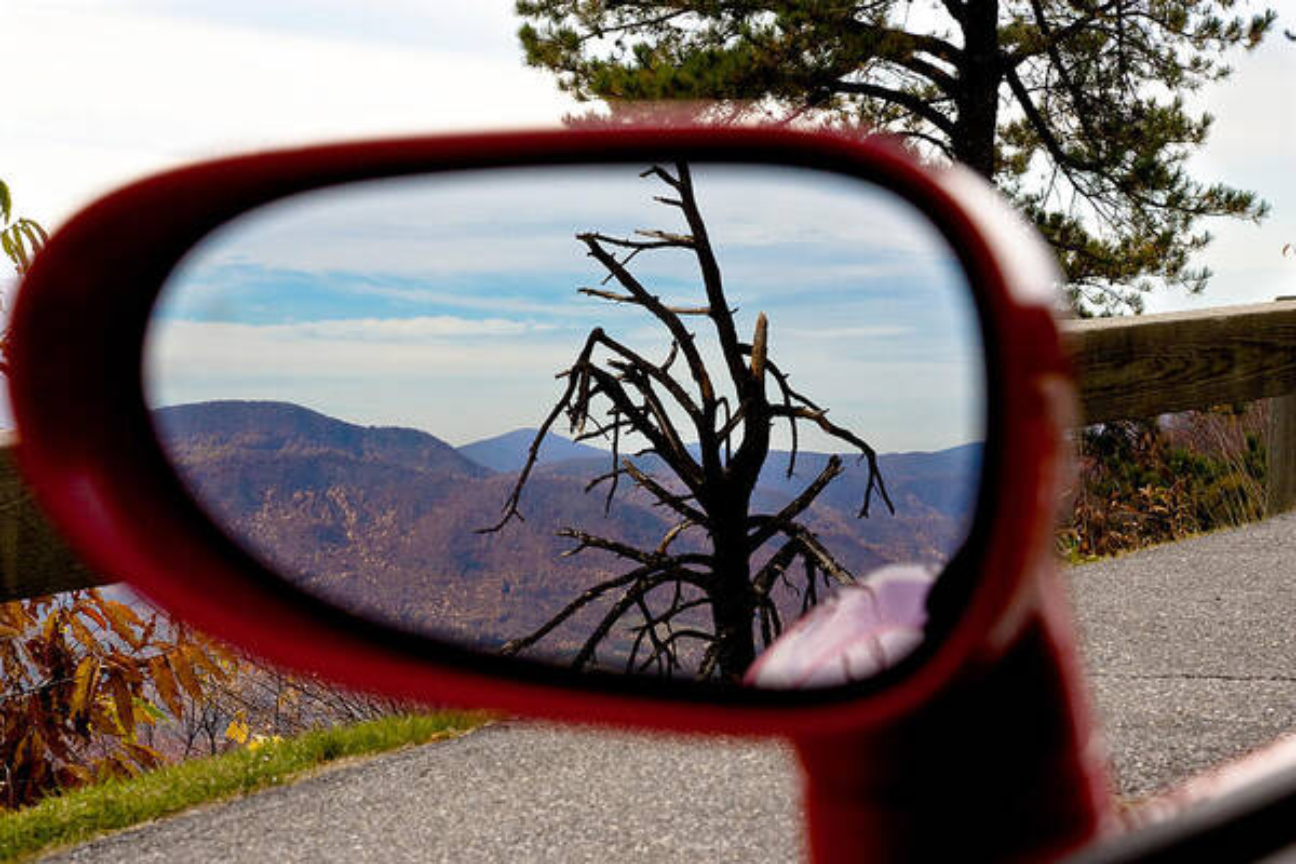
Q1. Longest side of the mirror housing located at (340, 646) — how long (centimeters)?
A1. Maybe 22.0 cm.

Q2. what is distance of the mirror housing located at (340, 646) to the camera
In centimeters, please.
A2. I'd say 43.3 cm.

